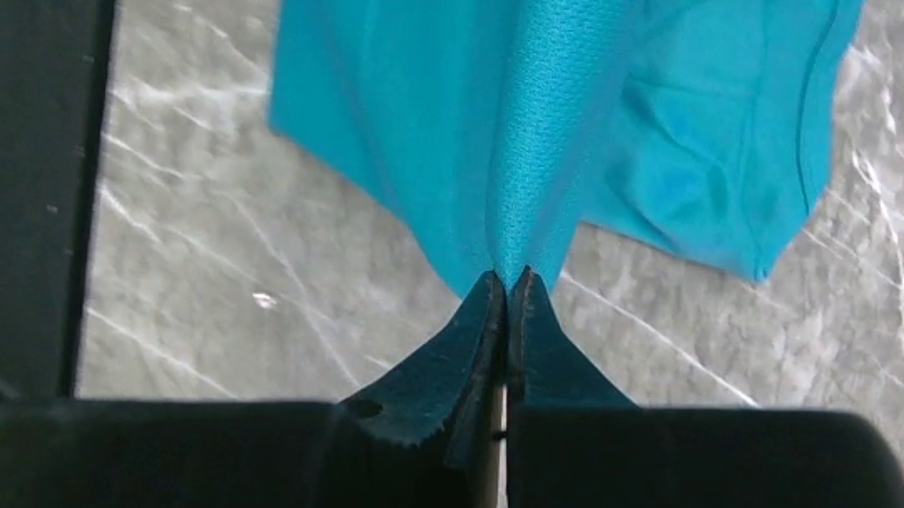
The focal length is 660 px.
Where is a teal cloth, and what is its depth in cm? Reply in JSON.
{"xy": [560, 17], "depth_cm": 13.8}
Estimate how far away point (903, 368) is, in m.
0.296
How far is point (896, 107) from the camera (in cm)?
27.2
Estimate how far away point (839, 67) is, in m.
0.266
